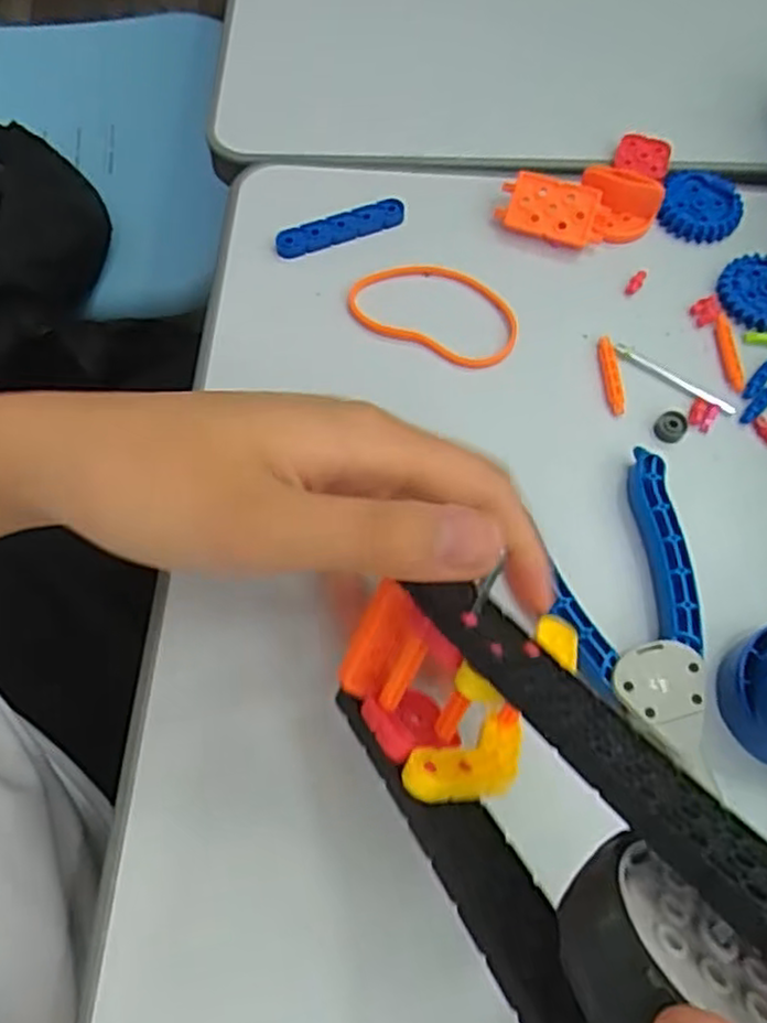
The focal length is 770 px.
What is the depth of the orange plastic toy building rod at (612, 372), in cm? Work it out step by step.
Edges: (603, 336), (618, 417)
Real span ~ 3.5 cm
Span in the image = sqrt((618 - 603)**2 + (417 - 336)**2) = 82 px
Distance from the camera = focal length * real span / span in the image = 770 * 3.5 / 82 = 32.9 cm
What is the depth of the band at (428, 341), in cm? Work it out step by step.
Edges: (356, 280), (516, 343)
Real span ~ 7.5 cm
Span in the image = sqrt((516 - 356)**2 + (343 - 280)**2) = 172 px
Distance from the camera = focal length * real span / span in the image = 770 * 7.5 / 172 = 33.6 cm
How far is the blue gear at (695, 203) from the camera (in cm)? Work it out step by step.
Edges: (660, 208), (744, 208)
Real span ~ 4.0 cm
Span in the image = 744 - 660 = 84 px
Distance from the camera = focal length * real span / span in the image = 770 * 4.0 / 84 = 36.7 cm
